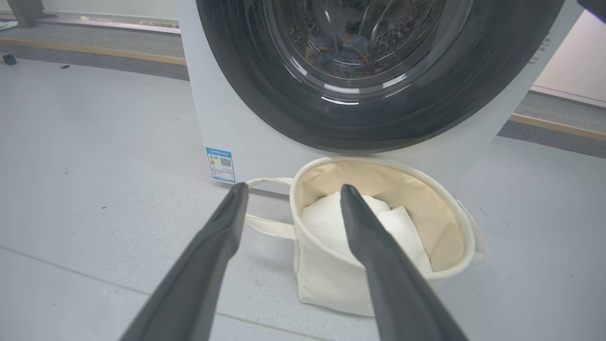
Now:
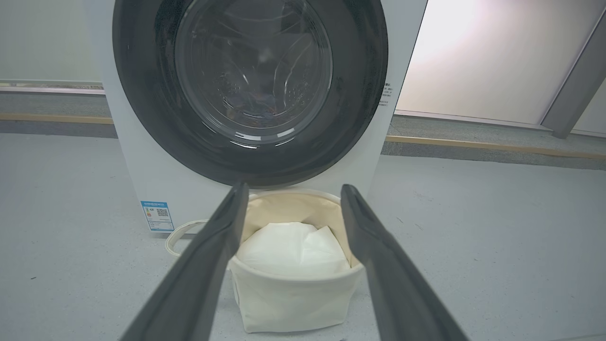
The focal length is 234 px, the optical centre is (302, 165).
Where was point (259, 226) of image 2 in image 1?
[325, 193]
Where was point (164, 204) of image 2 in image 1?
[229, 154]
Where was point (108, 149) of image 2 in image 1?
[179, 91]
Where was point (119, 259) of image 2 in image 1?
[183, 201]
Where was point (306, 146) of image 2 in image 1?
[404, 108]
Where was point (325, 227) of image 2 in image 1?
[400, 208]
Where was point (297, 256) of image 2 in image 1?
hidden
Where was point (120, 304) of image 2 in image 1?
[181, 245]
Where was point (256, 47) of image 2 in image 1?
out of view
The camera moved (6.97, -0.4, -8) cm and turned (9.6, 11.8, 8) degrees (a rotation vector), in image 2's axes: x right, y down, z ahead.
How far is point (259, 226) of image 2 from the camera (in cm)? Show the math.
In image 1: (325, 193)
Lens distortion: small
Without the rotation = (325, 193) rotated by (-9.6, -11.8, -8) degrees = (283, 234)
Disparity in x = 283 - 259 = 24 px
Pixels from centre = 283 - 302 = -19 px
Depth = (focal length * move right - pixels from centre * move ahead) / disparity = (234 * 6.97 - (-19) * (-8)) / 24 = (1630.98 - 152) / 24 = 1478.98 / 24 = 61.6 cm
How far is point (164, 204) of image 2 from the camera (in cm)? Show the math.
In image 1: (229, 154)
Lens distortion: small
Without the rotation = (229, 154) rotated by (-9.6, -11.8, -8) degrees = (173, 209)
Disparity in x = 173 - 164 = 9 px, too small to triangulate
Depth: about 61.3 cm
